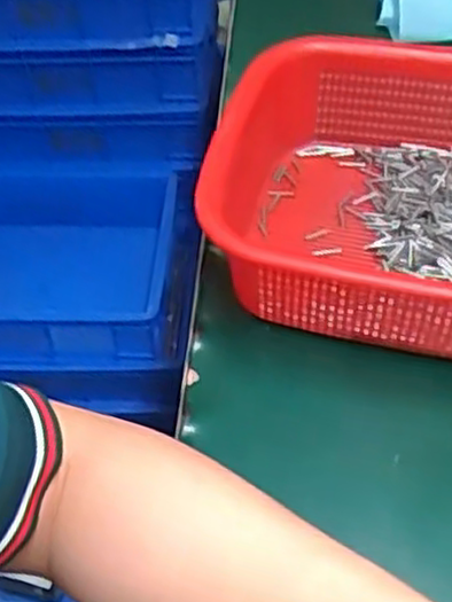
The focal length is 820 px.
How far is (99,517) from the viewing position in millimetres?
330

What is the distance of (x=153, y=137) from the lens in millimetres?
1237

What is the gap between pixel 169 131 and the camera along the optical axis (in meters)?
1.23

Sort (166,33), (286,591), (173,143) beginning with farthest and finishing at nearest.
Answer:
1. (173,143)
2. (166,33)
3. (286,591)

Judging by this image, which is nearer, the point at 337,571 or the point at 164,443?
the point at 337,571

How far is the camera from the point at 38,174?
1.29 m

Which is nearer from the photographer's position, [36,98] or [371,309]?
[371,309]

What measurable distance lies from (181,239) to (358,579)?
1.03 meters

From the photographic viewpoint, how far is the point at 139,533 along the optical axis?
12.69 inches

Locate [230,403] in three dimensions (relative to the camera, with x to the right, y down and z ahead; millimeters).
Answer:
(2, 55, 437)

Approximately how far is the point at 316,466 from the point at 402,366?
0.255 ft

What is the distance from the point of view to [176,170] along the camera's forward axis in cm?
126.1

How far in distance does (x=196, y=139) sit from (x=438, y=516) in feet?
3.08

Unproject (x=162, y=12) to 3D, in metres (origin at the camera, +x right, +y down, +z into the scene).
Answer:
(-0.083, -0.375, 1.094)

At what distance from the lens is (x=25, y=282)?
4.482ft

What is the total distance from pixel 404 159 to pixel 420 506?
0.25 m

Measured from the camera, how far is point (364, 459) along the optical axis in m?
0.41

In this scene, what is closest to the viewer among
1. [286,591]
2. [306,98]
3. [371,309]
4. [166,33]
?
[286,591]

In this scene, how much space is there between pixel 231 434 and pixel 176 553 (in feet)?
0.38

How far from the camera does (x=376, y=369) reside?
44.7cm

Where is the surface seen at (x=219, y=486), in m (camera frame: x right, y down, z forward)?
(-0.003, 0.076, 0.331)

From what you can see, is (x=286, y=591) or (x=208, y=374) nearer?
(x=286, y=591)
